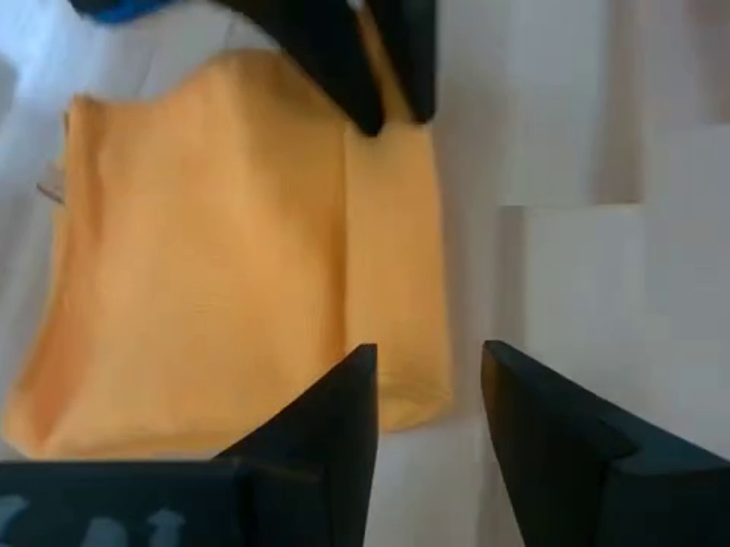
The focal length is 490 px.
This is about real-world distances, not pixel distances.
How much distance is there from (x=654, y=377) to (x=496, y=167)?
9.6cm

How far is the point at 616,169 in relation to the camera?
181 millimetres

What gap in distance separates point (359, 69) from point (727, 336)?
14.7 cm

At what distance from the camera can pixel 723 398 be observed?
0.148 meters

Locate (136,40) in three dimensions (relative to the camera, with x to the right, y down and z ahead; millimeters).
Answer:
(-127, -130, 278)

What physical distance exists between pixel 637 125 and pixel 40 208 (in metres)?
0.282

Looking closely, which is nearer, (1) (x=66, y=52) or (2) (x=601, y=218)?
(2) (x=601, y=218)

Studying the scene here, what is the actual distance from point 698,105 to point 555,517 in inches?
6.97

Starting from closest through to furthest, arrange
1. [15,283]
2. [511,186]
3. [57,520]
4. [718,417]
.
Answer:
[57,520], [718,417], [511,186], [15,283]

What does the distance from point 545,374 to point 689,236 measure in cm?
11.8

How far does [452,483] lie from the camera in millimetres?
164

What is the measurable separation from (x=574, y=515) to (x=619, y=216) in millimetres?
140

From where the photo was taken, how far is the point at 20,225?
258mm

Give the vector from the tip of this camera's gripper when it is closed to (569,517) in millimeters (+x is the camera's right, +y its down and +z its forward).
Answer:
(14, 13, -44)

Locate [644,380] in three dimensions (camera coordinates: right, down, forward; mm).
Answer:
(91, 35, 156)

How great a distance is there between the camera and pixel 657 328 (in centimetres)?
16.0

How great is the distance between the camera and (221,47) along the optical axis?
253 mm

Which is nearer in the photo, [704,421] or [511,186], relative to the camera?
[704,421]

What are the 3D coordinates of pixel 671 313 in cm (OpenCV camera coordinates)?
(10.2, 1.3, 16.0)

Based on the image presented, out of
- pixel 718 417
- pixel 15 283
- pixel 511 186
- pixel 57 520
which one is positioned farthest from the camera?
pixel 15 283

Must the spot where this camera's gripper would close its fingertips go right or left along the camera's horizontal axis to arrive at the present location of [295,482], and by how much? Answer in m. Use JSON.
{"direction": "left", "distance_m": 0.020}

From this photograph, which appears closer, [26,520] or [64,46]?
[26,520]

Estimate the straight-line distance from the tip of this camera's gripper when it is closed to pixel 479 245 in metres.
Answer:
0.091

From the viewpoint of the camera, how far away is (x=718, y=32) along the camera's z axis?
186mm

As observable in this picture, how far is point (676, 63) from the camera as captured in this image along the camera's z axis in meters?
0.187

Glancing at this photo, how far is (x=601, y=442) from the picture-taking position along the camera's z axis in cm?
6.0

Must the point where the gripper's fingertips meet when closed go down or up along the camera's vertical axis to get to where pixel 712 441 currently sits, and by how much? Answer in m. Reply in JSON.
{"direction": "down", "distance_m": 0.031}
